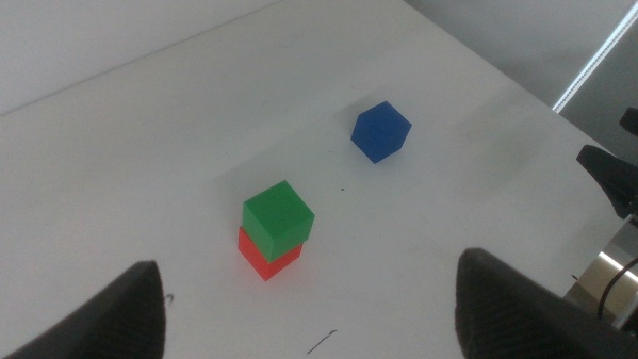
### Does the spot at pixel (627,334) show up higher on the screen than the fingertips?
No.

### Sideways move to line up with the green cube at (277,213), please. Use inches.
Measured left/right from the fingertips, the green cube at (277,213) sits 0.9 in left.

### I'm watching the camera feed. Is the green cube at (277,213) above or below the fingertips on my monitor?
In the image, the green cube at (277,213) is above the fingertips.

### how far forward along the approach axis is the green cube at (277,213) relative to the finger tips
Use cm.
Ignoring sideways offset, the green cube at (277,213) is ahead of the fingertips along the approach axis by 30.7 cm.

